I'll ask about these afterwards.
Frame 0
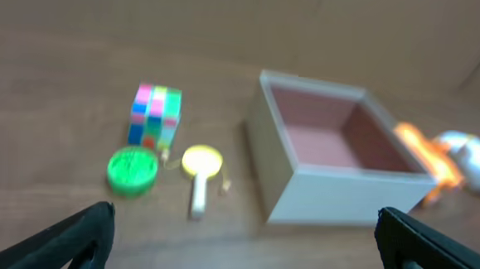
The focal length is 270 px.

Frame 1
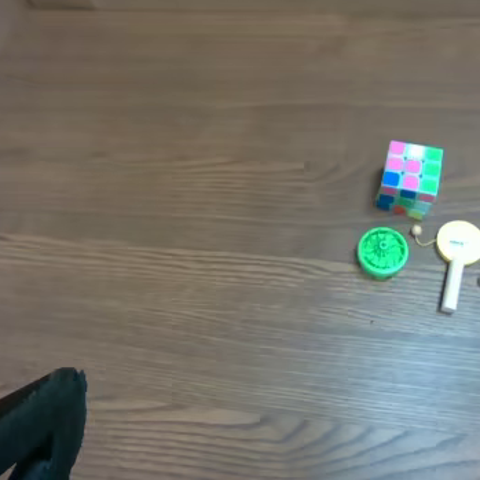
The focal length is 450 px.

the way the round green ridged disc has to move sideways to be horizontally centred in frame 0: right.
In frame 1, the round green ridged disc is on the right.
